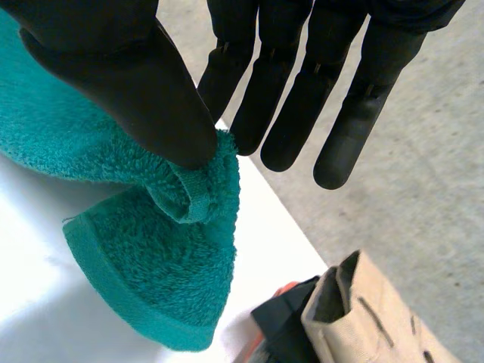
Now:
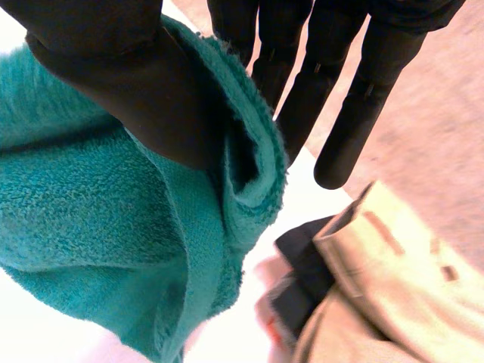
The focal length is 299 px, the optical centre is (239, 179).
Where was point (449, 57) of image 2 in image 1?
[420, 130]
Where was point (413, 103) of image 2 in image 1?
[384, 166]
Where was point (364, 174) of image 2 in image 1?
[332, 227]
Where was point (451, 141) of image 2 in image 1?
[415, 206]
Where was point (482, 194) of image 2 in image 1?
[438, 260]
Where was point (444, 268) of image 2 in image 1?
[424, 355]
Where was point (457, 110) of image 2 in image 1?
[423, 179]
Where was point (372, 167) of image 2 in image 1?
[340, 222]
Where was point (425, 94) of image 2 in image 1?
[396, 160]
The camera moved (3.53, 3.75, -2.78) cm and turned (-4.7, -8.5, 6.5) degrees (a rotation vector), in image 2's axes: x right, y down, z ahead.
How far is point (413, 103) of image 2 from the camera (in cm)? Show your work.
In image 1: (384, 166)
Lens distortion: small
Corrected for the turn = (384, 166) rotated by (4.7, 8.5, -6.5) degrees = (441, 118)
Shift in x = 441 − 413 = 28 px
Pixels from centre = 441 − 239 = 202 px
Depth = (focal length × move right − pixels from centre × move ahead) / shift = (299 × 3.53 − 202 × (-2.78)) / 28 = (1055.47 − (-561.56)) / 28 = 1617.03 / 28 = 57.8 cm
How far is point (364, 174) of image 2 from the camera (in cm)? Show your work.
In image 1: (332, 227)
Lens distortion: small
Corrected for the turn = (332, 227) rotated by (4.7, 8.5, -6.5) degrees = (386, 190)
Shift in x = 386 − 364 = 22 px
Pixels from centre = 386 − 239 = 147 px
Depth = (focal length × move right − pixels from centre × move ahead) / shift = (299 × 3.53 − 147 × (-2.78)) / 22 = (1055.47 − (-408.66)) / 22 = 1464.13 / 22 = 66.6 cm
